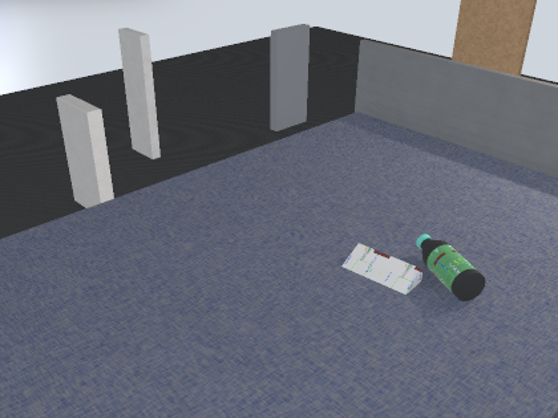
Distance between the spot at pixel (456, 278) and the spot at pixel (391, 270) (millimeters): 124
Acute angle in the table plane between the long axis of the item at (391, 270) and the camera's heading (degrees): 51
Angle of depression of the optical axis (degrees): 28
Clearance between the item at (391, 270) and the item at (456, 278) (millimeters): 19
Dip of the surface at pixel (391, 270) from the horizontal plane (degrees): 26
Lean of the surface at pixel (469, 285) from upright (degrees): 0
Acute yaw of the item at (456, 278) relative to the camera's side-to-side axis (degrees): 71
